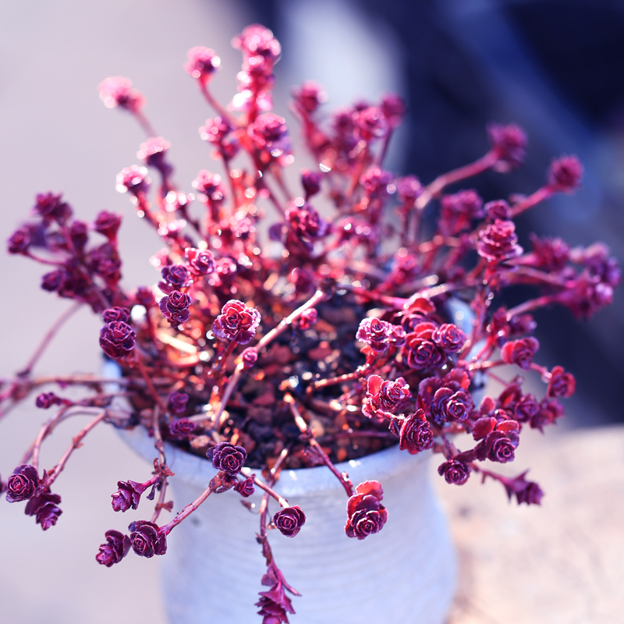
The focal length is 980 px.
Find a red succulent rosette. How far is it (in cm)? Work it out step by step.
Location: (366, 511)
Edges: (358, 539), (374, 481)
Size in the image = sqrt((374 - 358)^2 + (539 - 481)^2) = 60 px
Physical size: about 1.4 cm
Distance from the camera = focal length * physical size / size in the image = 980 * 1.4 / 60 = 22.9 cm
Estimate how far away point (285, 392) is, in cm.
29.6
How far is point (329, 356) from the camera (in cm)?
30.3
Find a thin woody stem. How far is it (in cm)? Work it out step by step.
Location: (263, 345)
Edges: (213, 421), (317, 290)
Size in the image = sqrt((317 - 213)^2 + (421 - 290)^2) = 167 px
Physical size: about 4.5 cm
Distance from the camera = focal length * physical size / size in the image = 980 * 4.5 / 167 = 26.4 cm
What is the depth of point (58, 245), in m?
0.298
